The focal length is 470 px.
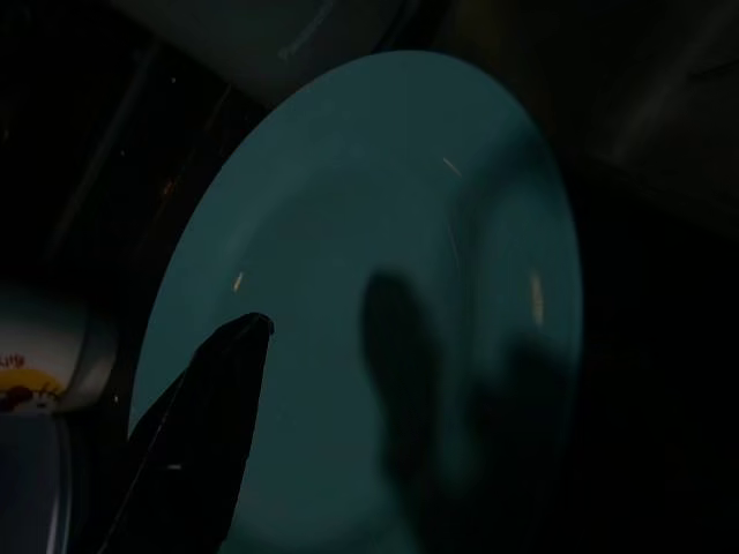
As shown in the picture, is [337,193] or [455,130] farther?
[337,193]

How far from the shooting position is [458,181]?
12.8 cm

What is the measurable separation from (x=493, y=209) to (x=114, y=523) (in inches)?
3.71

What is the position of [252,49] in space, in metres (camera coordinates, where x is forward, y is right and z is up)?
(0.214, -0.055, 0.102)

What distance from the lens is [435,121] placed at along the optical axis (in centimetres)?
13.5

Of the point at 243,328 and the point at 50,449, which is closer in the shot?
the point at 243,328

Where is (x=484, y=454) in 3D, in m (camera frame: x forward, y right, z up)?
(0.106, 0.025, -0.041)

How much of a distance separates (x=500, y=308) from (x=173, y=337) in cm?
15.6

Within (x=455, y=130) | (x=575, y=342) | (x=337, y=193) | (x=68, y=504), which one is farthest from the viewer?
(x=68, y=504)

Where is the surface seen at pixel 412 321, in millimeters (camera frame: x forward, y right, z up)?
(135, 11, -14)

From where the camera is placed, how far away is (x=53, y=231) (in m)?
0.381

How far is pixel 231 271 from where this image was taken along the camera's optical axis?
8.31 inches

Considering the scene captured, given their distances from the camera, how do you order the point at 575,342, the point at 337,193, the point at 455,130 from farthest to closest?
the point at 337,193
the point at 455,130
the point at 575,342

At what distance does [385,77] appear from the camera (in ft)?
0.519

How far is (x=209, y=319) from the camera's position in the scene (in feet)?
0.678

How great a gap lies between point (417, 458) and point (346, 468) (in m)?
0.033

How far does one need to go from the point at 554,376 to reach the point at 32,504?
13.07 inches

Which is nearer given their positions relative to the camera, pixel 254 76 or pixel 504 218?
pixel 504 218

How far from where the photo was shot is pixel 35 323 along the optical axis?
0.998ft

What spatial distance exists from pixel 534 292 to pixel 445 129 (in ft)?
0.193

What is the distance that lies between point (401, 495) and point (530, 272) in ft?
0.230

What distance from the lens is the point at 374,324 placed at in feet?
0.474

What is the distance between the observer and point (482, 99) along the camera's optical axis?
0.380 ft
